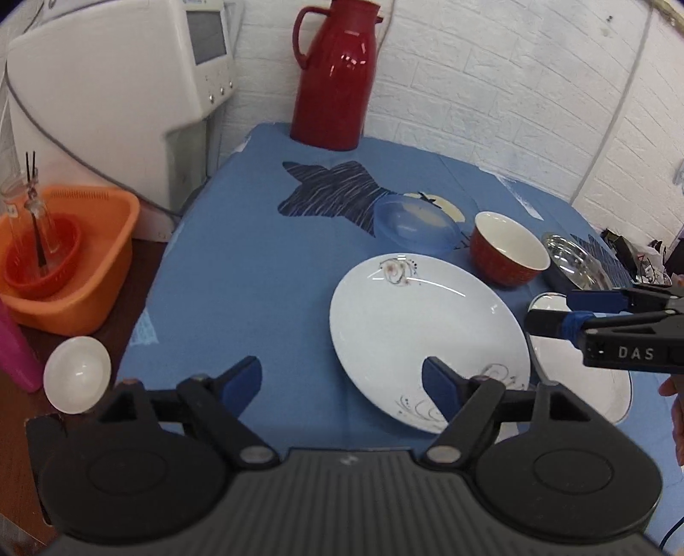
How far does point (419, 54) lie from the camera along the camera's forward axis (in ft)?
1.720

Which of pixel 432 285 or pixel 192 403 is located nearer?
pixel 192 403

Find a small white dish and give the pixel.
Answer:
(77, 374)

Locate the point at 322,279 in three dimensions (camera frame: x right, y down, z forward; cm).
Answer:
(-2.9, -0.4, 30.4)

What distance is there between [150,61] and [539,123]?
2.715ft

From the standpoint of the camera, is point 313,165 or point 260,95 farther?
point 260,95

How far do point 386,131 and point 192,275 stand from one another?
1.819ft

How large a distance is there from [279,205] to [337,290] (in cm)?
17.8

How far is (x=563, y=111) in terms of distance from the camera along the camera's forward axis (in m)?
0.593

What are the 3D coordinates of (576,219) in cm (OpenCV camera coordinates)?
(59.0, -17.3, 68.3)

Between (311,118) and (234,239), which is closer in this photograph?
(234,239)

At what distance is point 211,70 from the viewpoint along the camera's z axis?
396 mm

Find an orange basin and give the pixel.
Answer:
(98, 269)

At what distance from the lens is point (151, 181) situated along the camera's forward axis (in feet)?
1.449

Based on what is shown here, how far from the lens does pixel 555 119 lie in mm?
615

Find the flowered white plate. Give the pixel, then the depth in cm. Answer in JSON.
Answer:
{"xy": [428, 338], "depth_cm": 28.0}

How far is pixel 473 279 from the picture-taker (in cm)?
30.7

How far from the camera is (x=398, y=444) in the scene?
20.4 cm

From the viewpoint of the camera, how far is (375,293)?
11.23 inches

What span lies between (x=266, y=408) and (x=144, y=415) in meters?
0.143
